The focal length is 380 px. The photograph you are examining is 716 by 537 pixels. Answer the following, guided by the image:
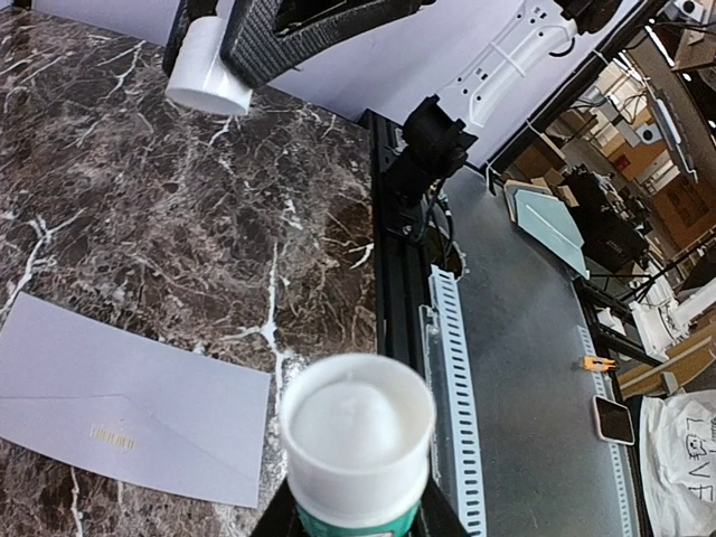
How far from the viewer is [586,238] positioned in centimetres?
303.2

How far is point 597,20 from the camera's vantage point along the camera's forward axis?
0.308 meters

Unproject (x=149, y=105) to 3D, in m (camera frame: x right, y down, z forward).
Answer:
(-0.247, -0.204, 0.403)

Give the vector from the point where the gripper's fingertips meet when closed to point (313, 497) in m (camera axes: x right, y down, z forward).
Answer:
(-0.008, -0.018, -0.039)

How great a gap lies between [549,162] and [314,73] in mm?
3299

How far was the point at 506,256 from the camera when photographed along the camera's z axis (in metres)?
0.614

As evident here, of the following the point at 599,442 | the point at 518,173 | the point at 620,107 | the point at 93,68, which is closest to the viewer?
the point at 93,68

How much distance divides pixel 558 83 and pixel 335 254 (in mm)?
564

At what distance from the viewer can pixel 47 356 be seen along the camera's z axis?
8.43 inches

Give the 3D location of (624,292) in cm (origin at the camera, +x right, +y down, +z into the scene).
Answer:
(265.5, 21.5, 303.8)

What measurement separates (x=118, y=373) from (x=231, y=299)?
0.119 m

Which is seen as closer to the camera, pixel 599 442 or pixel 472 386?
pixel 472 386

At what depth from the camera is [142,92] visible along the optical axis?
41.1 cm

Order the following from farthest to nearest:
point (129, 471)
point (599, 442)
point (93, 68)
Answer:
point (599, 442) > point (93, 68) > point (129, 471)

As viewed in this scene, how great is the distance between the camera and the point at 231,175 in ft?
1.343

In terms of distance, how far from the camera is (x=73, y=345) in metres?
0.230

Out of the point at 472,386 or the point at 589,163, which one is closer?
the point at 472,386

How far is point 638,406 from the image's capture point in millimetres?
660

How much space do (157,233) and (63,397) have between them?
0.557ft

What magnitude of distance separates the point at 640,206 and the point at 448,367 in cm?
371.8

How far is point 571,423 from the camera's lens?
1.526 feet

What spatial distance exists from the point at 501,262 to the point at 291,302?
391 mm

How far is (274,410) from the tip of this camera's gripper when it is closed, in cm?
21.4

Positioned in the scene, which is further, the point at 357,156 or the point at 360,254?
the point at 357,156

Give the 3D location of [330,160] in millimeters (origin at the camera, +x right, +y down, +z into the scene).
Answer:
(-25, -151, 516)

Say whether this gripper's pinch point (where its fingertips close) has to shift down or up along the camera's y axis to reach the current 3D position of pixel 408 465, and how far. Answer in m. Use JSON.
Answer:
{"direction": "up", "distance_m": 0.026}

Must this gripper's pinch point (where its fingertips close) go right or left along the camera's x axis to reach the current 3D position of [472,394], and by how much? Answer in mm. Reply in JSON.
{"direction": "right", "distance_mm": 137}
